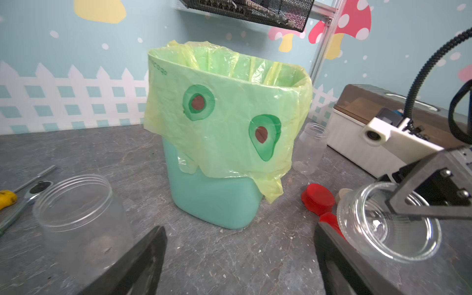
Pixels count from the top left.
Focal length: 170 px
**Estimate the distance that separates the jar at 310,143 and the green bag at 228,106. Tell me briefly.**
Estimated: 331 millimetres.

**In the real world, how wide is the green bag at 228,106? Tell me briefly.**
Roughly 194 millimetres.

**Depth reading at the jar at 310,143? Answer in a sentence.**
That's 436 millimetres.

